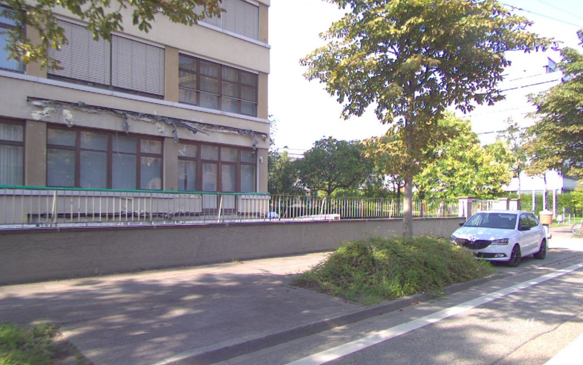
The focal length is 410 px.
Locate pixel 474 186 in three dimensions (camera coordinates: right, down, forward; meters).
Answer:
(11.37, 0.31, 26.77)

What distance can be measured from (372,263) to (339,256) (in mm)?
673

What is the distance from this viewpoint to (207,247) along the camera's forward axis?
9.88 metres

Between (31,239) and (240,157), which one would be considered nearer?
(31,239)

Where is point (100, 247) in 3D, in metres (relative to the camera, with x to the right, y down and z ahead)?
(-3.93, 1.28, 8.03)

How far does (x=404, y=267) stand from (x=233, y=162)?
15530 millimetres

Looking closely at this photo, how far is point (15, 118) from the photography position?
1476 cm

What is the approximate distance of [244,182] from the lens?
2292cm

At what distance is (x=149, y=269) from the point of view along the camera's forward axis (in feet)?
28.0

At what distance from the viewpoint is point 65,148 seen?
1618 cm

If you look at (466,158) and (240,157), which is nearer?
(240,157)

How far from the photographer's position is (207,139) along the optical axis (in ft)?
67.5

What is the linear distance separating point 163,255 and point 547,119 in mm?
22660

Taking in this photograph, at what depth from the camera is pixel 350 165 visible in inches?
1418

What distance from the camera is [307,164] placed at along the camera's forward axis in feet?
125

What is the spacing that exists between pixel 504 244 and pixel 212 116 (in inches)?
570

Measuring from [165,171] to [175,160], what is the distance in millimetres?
747

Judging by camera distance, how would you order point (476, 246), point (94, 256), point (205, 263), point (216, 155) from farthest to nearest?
point (216, 155) → point (476, 246) → point (205, 263) → point (94, 256)

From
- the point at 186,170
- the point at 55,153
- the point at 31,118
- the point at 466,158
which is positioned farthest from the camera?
the point at 466,158

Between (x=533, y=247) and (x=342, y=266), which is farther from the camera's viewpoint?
(x=533, y=247)

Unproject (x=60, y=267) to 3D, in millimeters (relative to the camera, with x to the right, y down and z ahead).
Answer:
(-4479, 1578, 7495)

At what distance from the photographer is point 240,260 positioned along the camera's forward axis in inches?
400

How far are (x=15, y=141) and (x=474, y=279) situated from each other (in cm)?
1584
